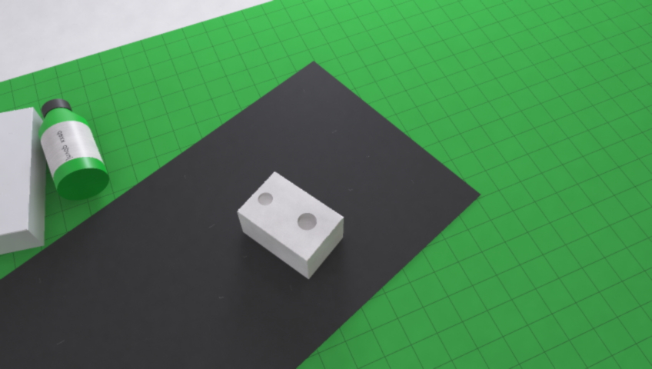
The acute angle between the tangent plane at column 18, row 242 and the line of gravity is 0 deg.
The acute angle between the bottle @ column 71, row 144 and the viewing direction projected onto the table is 27 deg.
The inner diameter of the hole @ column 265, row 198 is 14 mm.
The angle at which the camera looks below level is 59 deg.
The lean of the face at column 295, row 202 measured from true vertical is 90 deg.
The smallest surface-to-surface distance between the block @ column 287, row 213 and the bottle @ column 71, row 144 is 150 mm.
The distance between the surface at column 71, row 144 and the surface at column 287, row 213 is 232 mm.
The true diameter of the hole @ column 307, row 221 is 18 mm.
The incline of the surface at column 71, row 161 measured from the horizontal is 3 deg.
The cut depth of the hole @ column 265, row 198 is 4 mm.
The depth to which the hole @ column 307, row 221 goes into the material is 8 mm.
